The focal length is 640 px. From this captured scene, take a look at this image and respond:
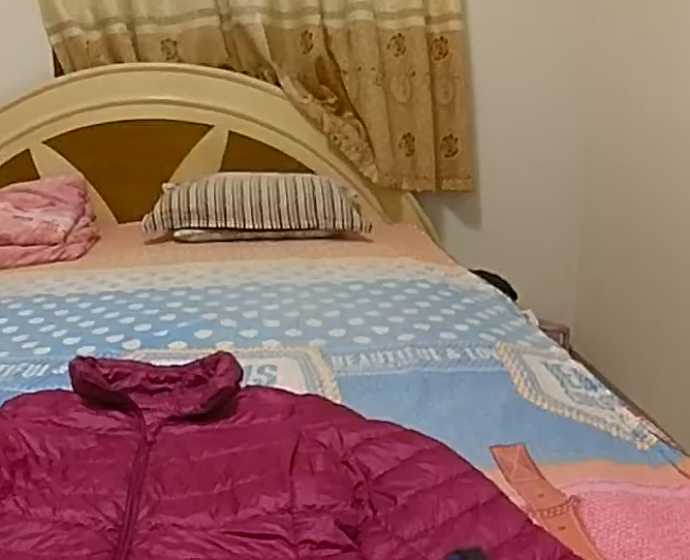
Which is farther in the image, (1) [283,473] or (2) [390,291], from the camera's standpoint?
(2) [390,291]

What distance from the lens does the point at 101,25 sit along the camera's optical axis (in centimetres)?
191.5

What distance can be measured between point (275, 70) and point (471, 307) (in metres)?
1.15

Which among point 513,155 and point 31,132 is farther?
point 513,155

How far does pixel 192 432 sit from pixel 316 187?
1.24 meters

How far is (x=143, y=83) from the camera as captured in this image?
76.59 inches

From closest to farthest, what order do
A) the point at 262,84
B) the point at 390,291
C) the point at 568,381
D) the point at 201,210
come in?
1. the point at 568,381
2. the point at 390,291
3. the point at 201,210
4. the point at 262,84

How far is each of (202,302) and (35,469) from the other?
0.68 m

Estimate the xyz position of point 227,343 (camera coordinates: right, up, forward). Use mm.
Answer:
(-186, -101, 992)

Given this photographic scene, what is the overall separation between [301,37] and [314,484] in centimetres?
179.2

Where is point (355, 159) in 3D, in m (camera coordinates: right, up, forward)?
(0.047, 0.397, 2.087)

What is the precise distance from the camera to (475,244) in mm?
2292

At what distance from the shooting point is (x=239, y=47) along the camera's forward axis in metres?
1.99

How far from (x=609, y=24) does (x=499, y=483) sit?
5.871ft

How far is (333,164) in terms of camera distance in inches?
82.71

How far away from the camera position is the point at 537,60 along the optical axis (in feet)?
7.07

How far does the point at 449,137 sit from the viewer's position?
2145 millimetres

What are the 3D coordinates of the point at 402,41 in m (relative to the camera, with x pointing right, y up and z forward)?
(0.228, 0.790, 2.022)

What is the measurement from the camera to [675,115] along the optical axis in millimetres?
1623

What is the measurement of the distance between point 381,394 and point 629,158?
151.1 centimetres

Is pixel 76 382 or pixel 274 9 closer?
pixel 76 382

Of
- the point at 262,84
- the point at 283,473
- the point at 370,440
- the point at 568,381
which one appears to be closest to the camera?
the point at 283,473

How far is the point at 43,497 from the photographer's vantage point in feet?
1.63
